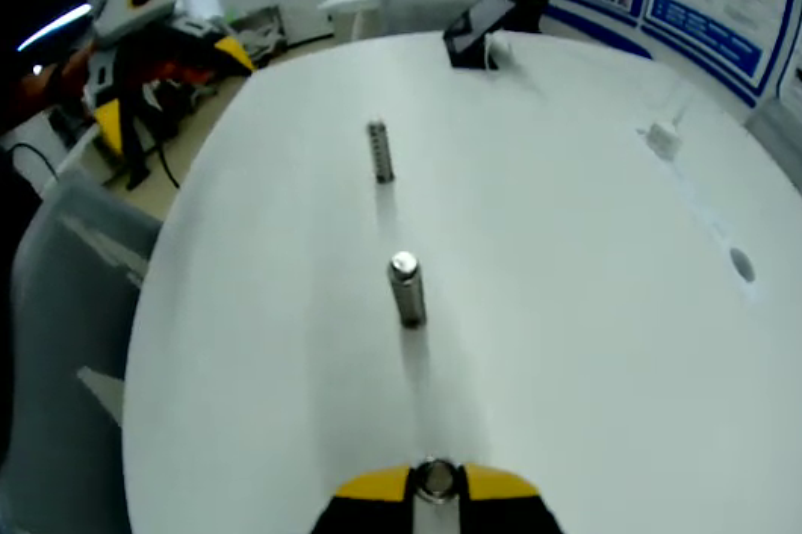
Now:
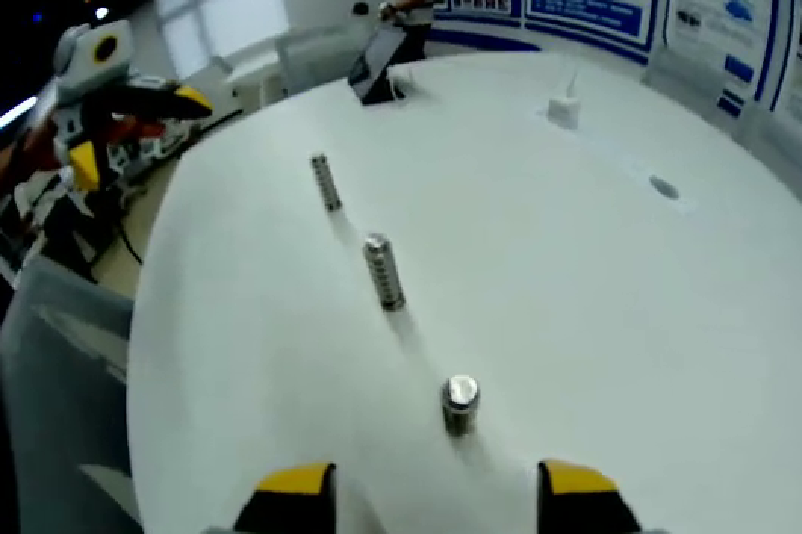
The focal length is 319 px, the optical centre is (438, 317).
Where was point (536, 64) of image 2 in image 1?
[646, 74]
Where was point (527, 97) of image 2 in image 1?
[629, 109]
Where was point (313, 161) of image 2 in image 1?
[371, 128]
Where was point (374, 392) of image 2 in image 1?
[366, 412]
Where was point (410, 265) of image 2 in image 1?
[447, 278]
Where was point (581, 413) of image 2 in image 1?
[563, 501]
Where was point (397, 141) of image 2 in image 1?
[476, 119]
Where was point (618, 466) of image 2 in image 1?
out of view
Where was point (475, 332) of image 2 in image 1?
[491, 380]
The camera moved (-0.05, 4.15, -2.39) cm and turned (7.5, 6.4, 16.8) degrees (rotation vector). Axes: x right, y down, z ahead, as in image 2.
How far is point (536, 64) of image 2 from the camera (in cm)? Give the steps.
Match in image 1: (646, 74)
Lens distortion: too large to triangulate
Depth by eye ≈ 59.7 cm
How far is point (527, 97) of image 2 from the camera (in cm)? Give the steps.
Match in image 1: (629, 109)
Lens distortion: too large to triangulate
Depth by eye ≈ 42.3 cm
